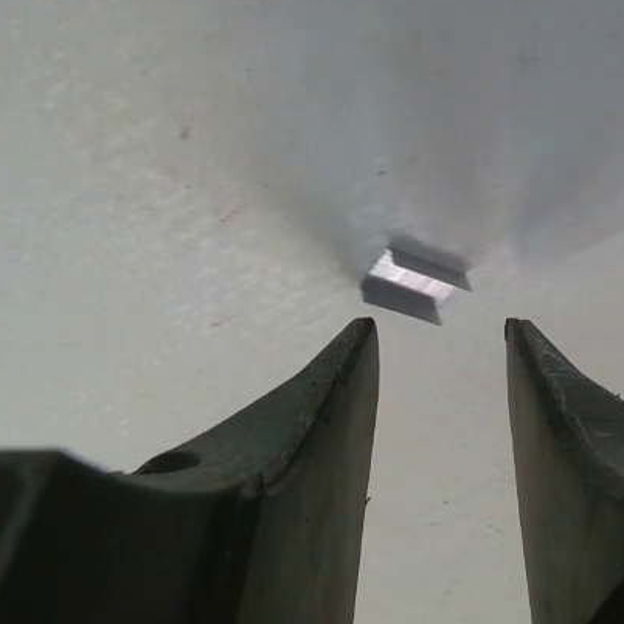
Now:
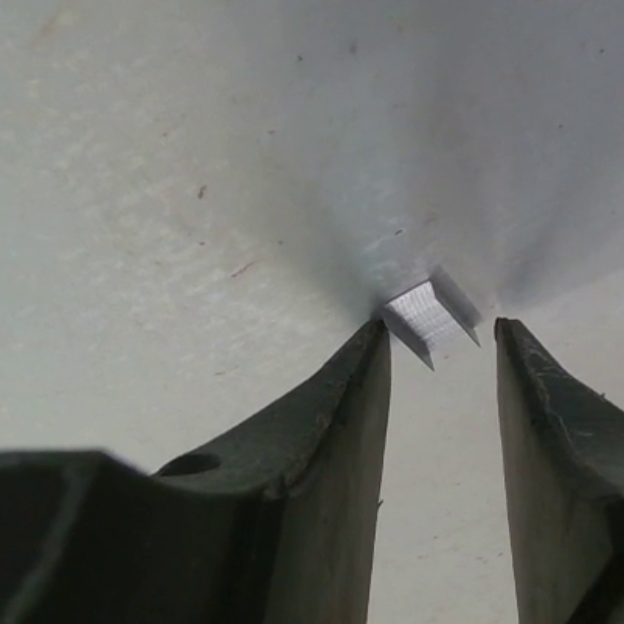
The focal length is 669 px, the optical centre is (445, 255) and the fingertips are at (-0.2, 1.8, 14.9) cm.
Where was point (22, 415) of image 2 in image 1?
[28, 368]
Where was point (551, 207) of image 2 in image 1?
[534, 145]
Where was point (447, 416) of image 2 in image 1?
[449, 372]
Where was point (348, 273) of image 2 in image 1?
[335, 219]
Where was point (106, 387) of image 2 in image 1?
[107, 339]
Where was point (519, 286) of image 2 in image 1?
[508, 231]
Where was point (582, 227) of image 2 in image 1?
[567, 166]
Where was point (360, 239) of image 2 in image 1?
[344, 182]
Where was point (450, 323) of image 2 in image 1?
[445, 279]
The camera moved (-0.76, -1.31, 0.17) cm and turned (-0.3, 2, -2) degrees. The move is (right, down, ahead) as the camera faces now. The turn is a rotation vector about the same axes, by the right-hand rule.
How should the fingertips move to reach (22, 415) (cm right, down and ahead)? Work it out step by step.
Match in image 1: (28, 368)
Lens distortion: small
Corrected for the turn = (28, 368) rotated by (0.3, -2, 2) degrees = (-9, 352)
Shift in y = 352 − 415 = -63 px
Pixels from centre = 352 − 255 = 97 px
Depth = (focal length × move down − pixels from centre × move ahead) / shift = (669 × (-1.31) − 97 × 0.17) / (-63) = (-876.39 − 16.49) / (-63) = -892.88 / (-63) = 14.2 cm
Right of the camera = (x − centre x) × depth / focal length = (22 − 445) × 14.2 / 669 = -9.0 cm
Down from the camera = (y − centre y) × depth / focal length = (415 − 255) × 14.2 / 669 = 3.4 cm
From the fingertips = (right, down, depth) − fingertips = (-9.0, 3.4, 14.2) − (-0.2, 1.8, 14.9) = (-8.8, 1.6, -0.7) cm
Would closing now pinch that exact spot? no
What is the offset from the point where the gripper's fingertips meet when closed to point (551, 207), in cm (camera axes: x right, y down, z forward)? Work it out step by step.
Match in image 1: (534, 145)
Lens distortion: small
Corrected for the turn = (534, 145) rotated by (0.3, -2, 2) degrees = (514, 145)
Shift in y = 145 − 207 = -62 px
Pixels from centre = 145 − 255 = -110 px
Depth = (focal length × move down − pixels from centre × move ahead) / shift = (669 × (-1.31) − (-110) × 0.17) / (-62) = (-876.39 − (-18.7)) / (-62) = -857.69 / (-62) = 13.8 cm
Right of the camera = (x − centre x) × depth / focal length = (551 − 445) × 13.8 / 669 = 2.2 cm
Down from the camera = (y − centre y) × depth / focal length = (207 − 255) × 13.8 / 669 = -1.0 cm
From the fingertips = (right, down, depth) − fingertips = (2.2, -1.0, 13.8) − (-0.2, 1.8, 14.9) = (2.4, -2.8, -1.1) cm
Would closing now pinch that exact spot? no
